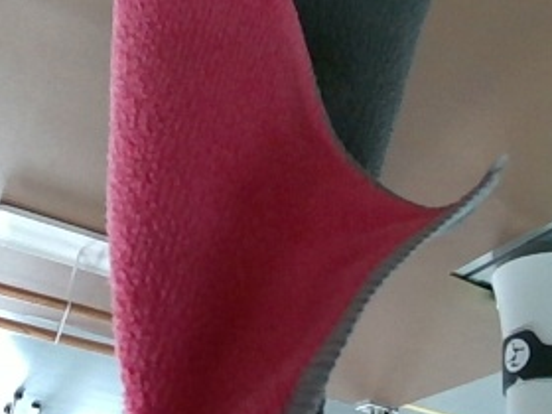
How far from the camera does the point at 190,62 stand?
0.167 meters

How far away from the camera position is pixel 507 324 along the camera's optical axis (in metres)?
0.864

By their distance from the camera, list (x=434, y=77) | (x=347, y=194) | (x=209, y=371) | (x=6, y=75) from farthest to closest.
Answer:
(x=6, y=75), (x=434, y=77), (x=347, y=194), (x=209, y=371)

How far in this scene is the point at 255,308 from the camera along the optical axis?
0.519 ft

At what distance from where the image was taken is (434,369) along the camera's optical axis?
4.057ft

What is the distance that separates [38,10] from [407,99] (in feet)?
1.034

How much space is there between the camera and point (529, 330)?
83.2 cm

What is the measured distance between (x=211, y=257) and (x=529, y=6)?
0.468m

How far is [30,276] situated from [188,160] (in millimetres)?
1034

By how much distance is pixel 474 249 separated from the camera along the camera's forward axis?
87.5cm

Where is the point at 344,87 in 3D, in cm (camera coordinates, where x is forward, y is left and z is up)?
(21.2, -1.8, 3.2)

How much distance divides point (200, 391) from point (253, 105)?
2.51 inches

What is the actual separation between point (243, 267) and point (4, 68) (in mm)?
602

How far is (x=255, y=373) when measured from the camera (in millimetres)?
151

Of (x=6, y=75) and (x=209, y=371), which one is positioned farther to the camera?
(x=6, y=75)

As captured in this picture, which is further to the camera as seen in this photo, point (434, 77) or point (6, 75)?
point (6, 75)

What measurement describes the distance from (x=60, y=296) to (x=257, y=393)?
108.3 centimetres

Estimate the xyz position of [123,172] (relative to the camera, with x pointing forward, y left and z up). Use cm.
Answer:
(16.0, 3.2, 0.7)

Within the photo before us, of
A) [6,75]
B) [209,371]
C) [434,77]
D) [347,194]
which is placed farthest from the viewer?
[6,75]

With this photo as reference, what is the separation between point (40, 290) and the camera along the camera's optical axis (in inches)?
46.00

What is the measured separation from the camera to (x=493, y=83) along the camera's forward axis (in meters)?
0.630

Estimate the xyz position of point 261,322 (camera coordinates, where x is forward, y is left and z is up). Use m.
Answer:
(0.157, 0.003, -0.024)

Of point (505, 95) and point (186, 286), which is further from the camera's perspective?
point (505, 95)
